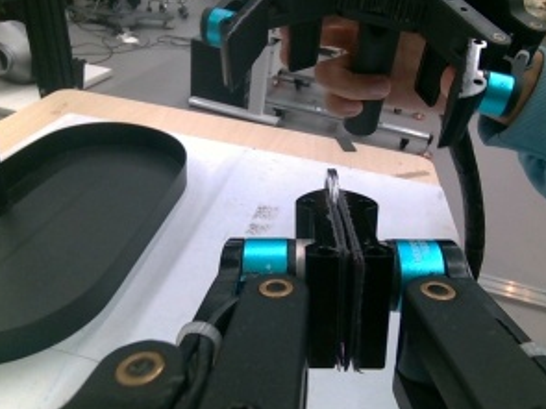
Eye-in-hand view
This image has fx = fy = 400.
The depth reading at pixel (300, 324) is 6.0 cm.
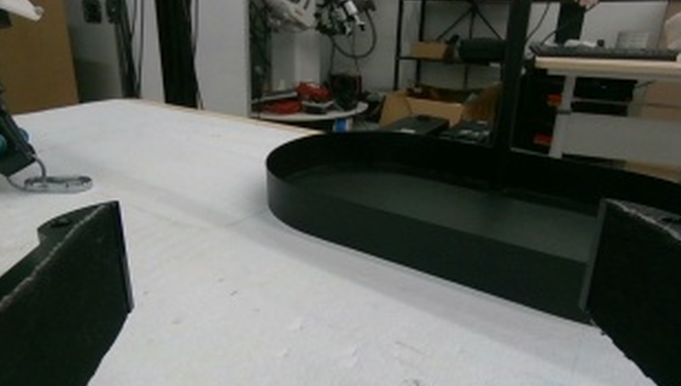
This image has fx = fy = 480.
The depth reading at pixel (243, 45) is 273.1 cm.
